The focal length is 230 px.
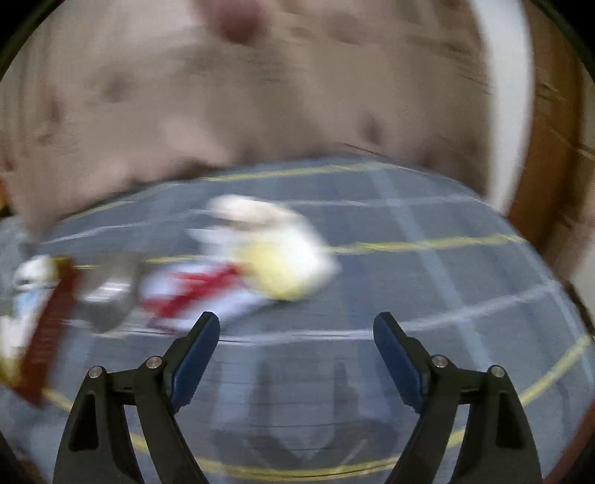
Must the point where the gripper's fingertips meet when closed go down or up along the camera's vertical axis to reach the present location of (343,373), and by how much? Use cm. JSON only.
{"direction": "down", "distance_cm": 5.3}

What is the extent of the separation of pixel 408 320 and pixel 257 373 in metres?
0.137

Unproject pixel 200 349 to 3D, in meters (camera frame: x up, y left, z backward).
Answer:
(-0.041, 0.041, -0.086)

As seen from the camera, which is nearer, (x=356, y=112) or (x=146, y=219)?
(x=146, y=219)

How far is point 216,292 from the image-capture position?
19.6cm

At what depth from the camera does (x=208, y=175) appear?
43.3 cm

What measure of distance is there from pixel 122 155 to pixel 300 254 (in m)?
0.495

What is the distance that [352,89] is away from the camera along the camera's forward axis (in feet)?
1.181

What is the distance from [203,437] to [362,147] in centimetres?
53.6

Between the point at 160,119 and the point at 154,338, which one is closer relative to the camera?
the point at 154,338

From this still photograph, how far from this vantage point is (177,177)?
17.13 inches

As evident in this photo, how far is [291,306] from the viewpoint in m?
0.202

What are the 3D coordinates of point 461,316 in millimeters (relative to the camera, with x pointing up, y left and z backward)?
(-63, -161, -176)

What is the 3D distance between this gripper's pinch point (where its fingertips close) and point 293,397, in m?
0.067

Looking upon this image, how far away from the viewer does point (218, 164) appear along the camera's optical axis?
42.6cm

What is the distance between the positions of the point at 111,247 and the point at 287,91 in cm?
40.6

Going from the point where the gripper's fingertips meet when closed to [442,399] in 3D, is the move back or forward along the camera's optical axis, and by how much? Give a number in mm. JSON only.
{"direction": "back", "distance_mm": 80}

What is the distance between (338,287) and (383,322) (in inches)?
4.68

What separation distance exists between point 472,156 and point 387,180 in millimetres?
261

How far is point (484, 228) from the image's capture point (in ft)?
0.900

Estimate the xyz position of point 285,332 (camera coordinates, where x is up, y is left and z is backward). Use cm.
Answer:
(-6.6, 1.0, -18.2)

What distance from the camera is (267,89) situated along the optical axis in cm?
32.6

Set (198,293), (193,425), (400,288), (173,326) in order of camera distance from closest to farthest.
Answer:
(193,425) < (173,326) < (198,293) < (400,288)

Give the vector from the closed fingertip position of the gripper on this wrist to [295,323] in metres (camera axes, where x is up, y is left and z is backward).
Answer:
(-0.024, 0.002, -0.059)

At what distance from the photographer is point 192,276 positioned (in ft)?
0.658

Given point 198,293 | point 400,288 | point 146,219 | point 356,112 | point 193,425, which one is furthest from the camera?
point 356,112

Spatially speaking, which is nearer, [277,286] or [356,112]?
[277,286]
